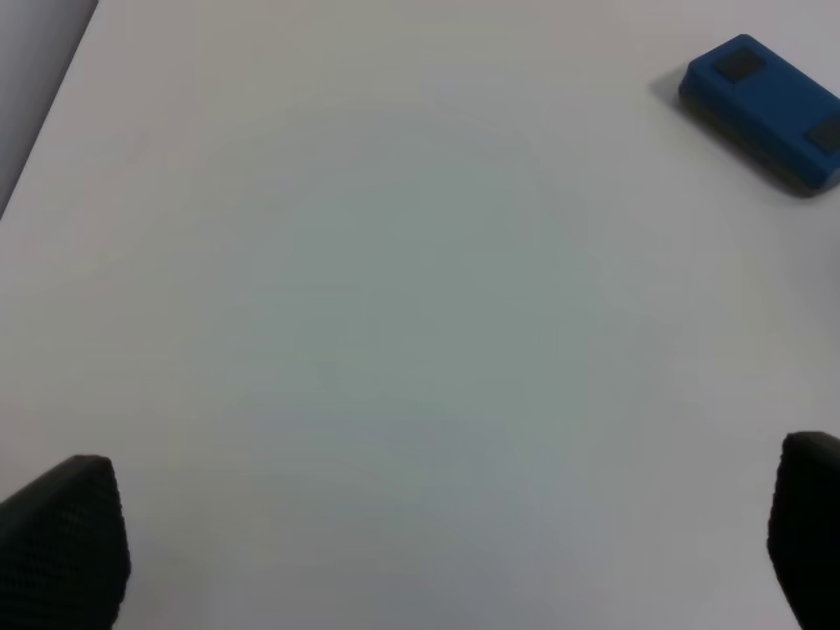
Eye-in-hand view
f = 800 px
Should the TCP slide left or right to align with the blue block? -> right
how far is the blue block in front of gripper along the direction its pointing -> approximately 40.4 centimeters
